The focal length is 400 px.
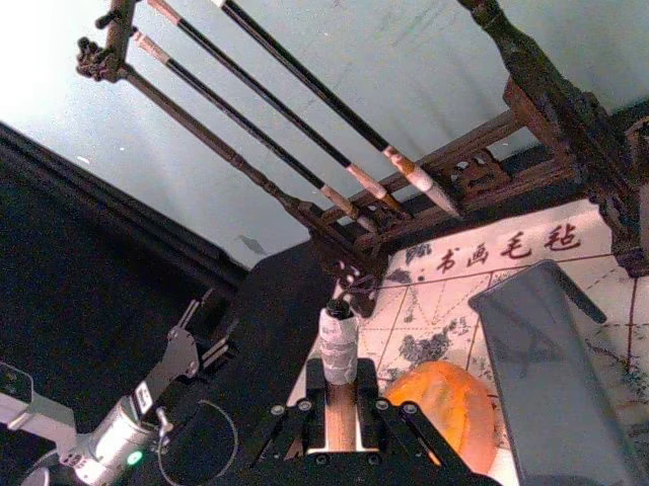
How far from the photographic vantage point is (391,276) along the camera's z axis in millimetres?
431

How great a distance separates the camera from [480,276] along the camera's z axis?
0.325 metres

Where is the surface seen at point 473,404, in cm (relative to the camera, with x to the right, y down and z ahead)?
(9.1, 9.8, 24.0)

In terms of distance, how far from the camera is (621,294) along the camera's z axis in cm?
22.5

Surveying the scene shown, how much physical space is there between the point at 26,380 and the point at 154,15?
38.8cm

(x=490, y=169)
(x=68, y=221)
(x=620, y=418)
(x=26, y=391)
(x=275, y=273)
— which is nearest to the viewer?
(x=620, y=418)

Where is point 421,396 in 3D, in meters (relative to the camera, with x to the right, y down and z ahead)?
(0.070, 0.109, 0.282)

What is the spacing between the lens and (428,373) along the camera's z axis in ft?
0.936

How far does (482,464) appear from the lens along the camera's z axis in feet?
0.742

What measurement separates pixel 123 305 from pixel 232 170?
0.475 metres

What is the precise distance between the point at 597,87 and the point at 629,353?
21.2cm

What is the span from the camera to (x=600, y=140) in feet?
0.733

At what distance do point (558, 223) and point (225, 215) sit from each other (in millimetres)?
630

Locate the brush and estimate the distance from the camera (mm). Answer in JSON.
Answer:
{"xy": [337, 348], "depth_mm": 146}

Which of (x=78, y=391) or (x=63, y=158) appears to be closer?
(x=78, y=391)

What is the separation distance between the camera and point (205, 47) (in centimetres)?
26.6

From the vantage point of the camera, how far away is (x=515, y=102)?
0.218 meters

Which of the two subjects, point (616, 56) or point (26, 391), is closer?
point (616, 56)
